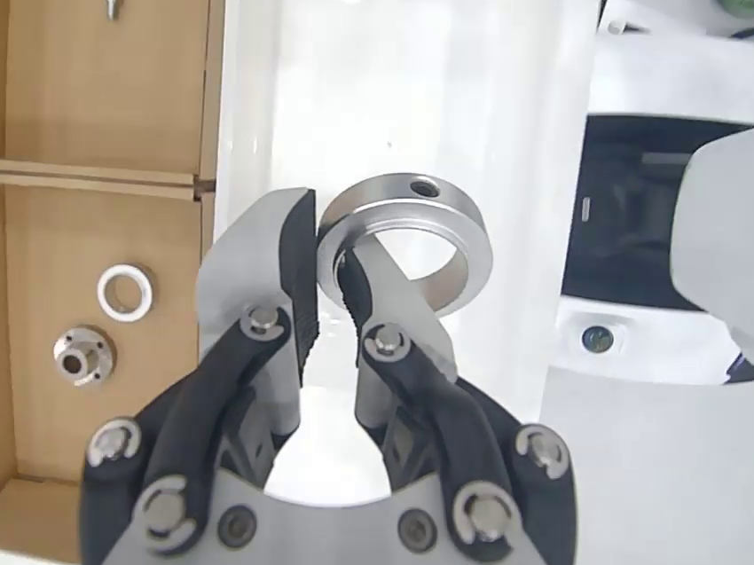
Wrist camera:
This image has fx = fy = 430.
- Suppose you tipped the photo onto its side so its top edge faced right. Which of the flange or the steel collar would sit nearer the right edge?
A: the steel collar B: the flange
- A
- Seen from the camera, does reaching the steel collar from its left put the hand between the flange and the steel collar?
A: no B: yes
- B
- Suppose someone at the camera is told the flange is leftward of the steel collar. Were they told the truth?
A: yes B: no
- A
